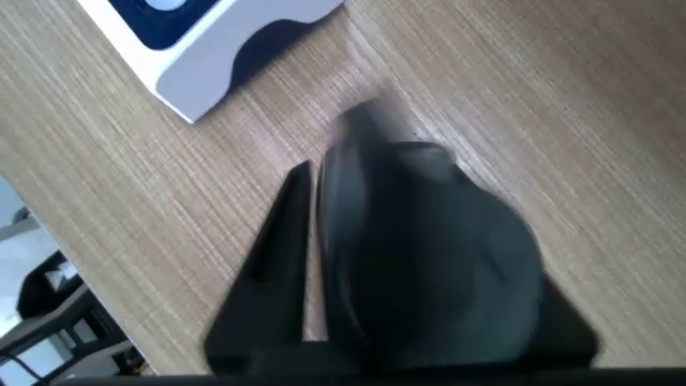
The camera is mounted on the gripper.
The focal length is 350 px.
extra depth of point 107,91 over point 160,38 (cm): 5
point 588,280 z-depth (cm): 18
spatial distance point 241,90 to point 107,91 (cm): 7
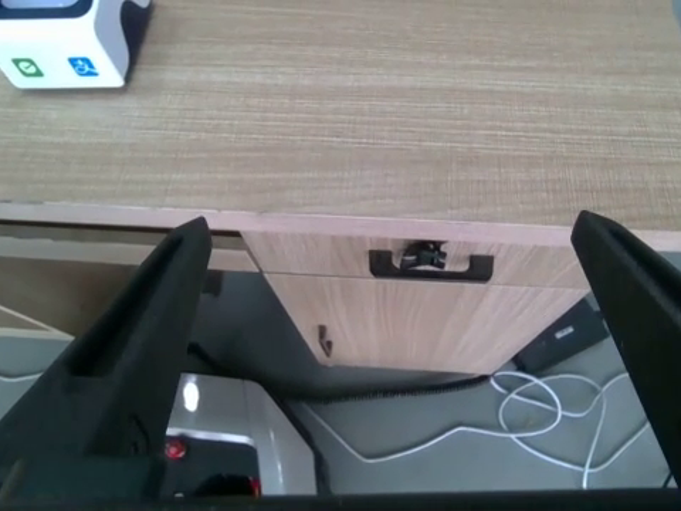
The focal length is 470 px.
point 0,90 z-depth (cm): 40
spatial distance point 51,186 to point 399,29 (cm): 32
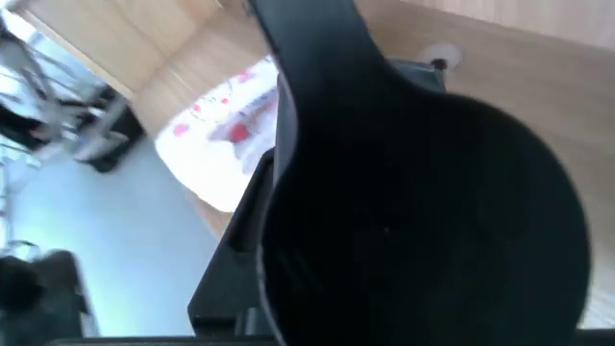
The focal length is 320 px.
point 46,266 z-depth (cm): 55
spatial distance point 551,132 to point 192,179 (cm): 46
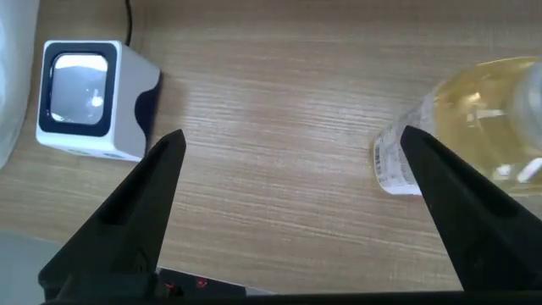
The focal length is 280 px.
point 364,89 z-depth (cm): 29
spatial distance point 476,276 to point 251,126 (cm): 25
